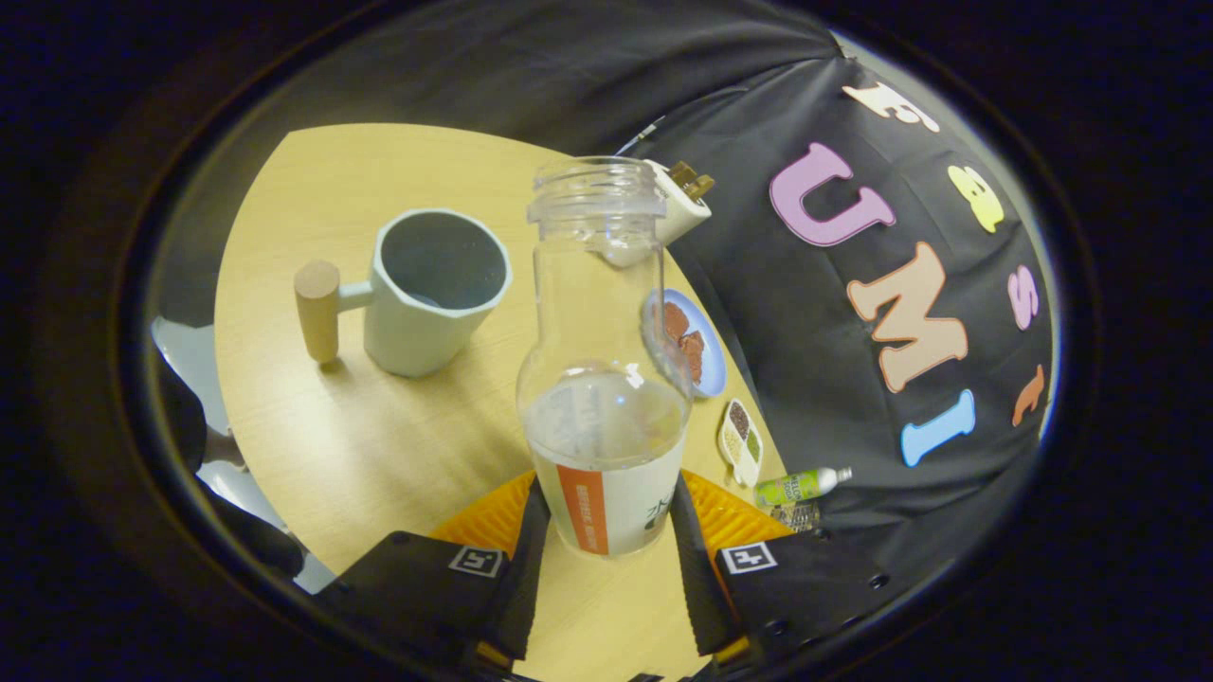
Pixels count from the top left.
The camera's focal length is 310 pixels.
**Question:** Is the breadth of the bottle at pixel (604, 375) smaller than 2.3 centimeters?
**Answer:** no

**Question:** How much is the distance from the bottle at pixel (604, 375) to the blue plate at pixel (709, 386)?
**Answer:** Best guess: 16.3 inches.

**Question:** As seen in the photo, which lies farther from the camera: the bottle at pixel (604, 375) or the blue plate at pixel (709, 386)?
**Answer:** It's the blue plate.

